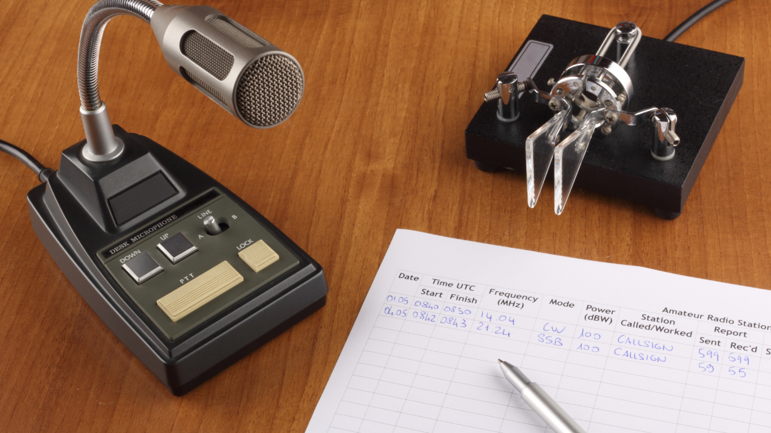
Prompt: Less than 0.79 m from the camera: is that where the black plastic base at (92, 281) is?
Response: yes

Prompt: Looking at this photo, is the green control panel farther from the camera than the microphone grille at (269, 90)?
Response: yes

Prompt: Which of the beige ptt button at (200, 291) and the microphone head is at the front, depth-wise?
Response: microphone head

